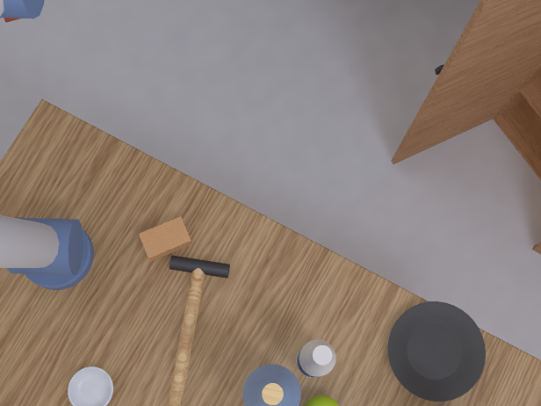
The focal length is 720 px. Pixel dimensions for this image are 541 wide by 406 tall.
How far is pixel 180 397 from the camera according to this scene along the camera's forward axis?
4.201 feet

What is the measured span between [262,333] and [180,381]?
0.561 feet

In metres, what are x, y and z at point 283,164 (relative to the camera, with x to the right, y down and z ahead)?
(0.038, -0.112, 2.114)

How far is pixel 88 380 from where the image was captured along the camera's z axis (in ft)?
4.277

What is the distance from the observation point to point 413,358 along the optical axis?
1.319 m

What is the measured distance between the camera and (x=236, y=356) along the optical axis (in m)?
1.321

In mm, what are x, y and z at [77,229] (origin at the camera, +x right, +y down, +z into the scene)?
(-341, 48, 1284)

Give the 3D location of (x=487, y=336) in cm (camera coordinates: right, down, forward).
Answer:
(40.7, 24.9, 133.4)

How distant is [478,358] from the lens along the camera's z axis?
4.288 ft

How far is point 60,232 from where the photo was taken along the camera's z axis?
4.051 ft

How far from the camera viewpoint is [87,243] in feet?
4.381

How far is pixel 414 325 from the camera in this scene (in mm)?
1331

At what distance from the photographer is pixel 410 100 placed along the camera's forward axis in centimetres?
217.0

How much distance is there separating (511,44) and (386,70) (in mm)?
689
